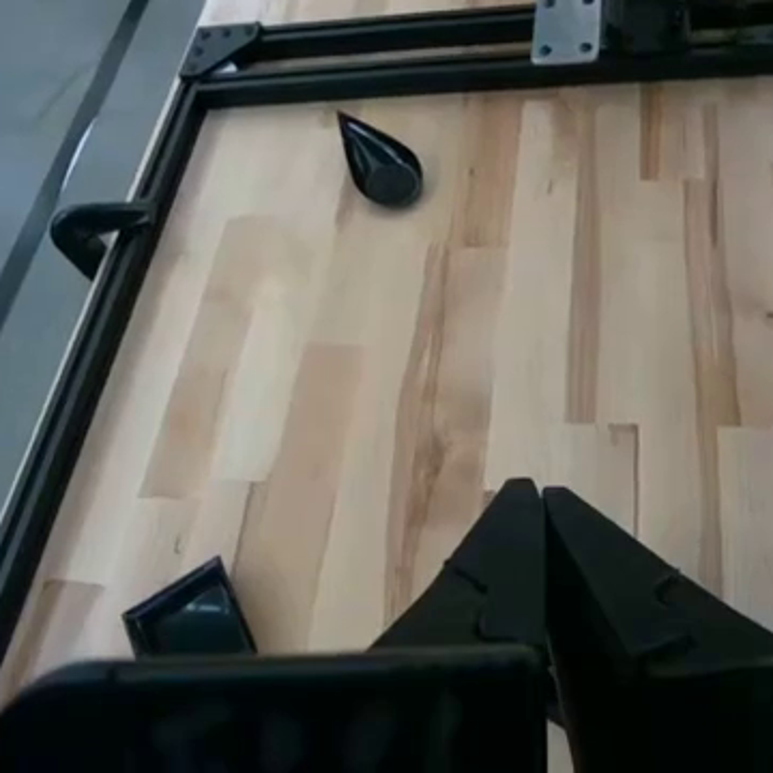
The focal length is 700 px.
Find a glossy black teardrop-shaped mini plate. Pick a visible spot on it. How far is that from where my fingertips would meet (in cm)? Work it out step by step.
Where the fingertips would meet: at (549, 514), depth ≈ 11.0 cm
Glossy black teardrop-shaped mini plate: at (385, 168), depth ≈ 50.5 cm
Ahead = object depth − fingertip depth = 50.5 − 11.0 = 39.5 cm
Right of the fingertips ≈ -8.2 cm
Down from the fingertips ≈ -18.2 cm
Total distance = √(ahead² + right² + down²) = √(39.5² + (-8.2)² + (-18.2)²) = 44.3 cm
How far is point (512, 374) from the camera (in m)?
0.431
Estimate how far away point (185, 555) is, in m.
0.412
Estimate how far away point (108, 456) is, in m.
0.451
